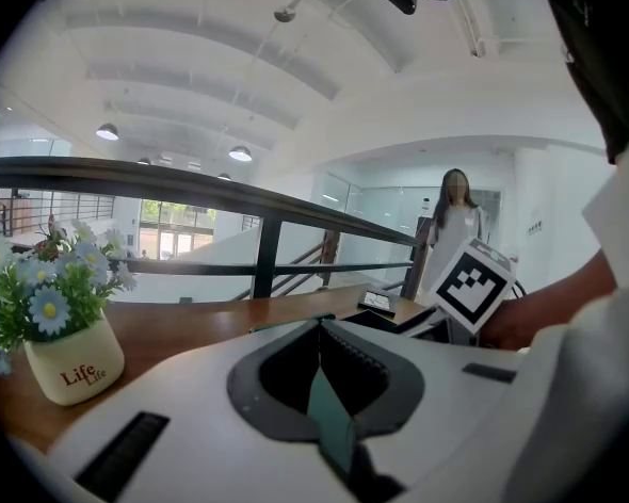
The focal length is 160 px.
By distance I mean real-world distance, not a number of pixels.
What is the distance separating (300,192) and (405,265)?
3075mm

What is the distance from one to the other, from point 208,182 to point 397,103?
263.4 cm

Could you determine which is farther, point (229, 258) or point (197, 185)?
point (229, 258)

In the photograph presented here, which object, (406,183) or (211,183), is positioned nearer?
(211,183)

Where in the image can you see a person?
(452, 228)

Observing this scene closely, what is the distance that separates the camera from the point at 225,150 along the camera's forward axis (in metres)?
4.687

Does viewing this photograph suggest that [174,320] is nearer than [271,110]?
Yes

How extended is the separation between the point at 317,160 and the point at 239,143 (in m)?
3.413

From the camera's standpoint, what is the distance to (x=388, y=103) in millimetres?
1665

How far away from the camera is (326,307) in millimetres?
451

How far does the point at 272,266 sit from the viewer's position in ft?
1.610

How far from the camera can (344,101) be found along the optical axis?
7.589 ft

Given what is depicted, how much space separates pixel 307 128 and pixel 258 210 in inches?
154.90

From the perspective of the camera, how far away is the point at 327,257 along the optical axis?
268.4cm

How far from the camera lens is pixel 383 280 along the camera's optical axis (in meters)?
3.686

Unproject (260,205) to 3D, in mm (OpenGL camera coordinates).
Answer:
(-146, 125, -413)

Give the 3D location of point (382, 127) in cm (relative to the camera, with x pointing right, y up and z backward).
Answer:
(94.0, 170.4, -177.7)

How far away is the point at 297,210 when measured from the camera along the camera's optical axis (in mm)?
488
